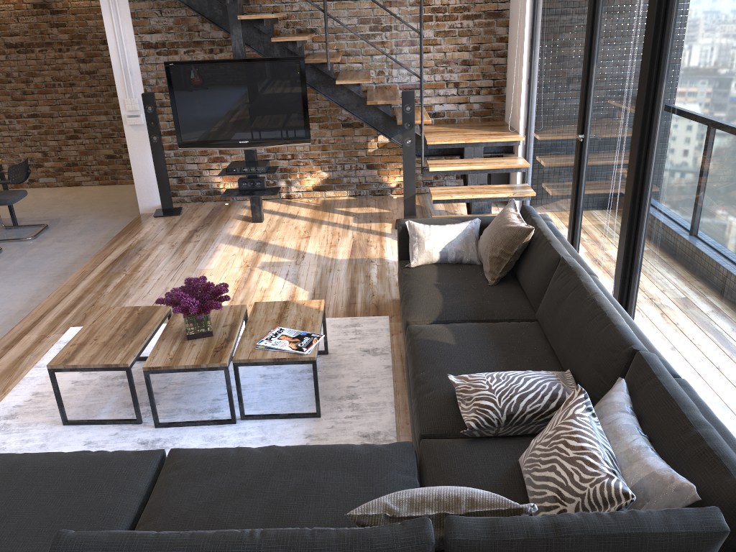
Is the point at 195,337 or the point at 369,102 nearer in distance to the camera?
the point at 195,337

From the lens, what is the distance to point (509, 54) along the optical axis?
625cm

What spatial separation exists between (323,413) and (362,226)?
299 cm

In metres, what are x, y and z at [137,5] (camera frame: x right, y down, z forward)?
(-2.22, -2.70, 6.14)

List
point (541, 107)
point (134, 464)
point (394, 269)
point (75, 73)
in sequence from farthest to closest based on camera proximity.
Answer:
point (75, 73), point (541, 107), point (394, 269), point (134, 464)

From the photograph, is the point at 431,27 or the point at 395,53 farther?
the point at 431,27

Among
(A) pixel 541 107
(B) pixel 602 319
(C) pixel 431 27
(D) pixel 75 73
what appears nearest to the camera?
(B) pixel 602 319

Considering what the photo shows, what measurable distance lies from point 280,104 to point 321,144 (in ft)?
3.69

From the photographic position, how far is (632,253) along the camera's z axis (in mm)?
3553

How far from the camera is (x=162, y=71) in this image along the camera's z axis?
21.0ft

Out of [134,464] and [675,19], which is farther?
[675,19]

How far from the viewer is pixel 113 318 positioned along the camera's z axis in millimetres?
3516

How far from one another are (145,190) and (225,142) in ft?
5.32

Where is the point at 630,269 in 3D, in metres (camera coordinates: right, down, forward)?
(1.48, -0.09, 3.60)

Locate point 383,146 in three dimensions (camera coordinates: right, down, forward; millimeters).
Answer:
(162, -1463, 6684)

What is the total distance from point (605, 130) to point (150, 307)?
9.65 ft

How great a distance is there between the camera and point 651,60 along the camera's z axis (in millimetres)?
3180

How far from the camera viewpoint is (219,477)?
2235 millimetres

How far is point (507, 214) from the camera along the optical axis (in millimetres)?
3805

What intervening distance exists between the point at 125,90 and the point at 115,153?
2218mm

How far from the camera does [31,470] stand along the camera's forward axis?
7.61 feet

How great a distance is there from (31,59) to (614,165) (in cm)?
739

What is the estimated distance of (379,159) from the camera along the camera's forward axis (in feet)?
22.1
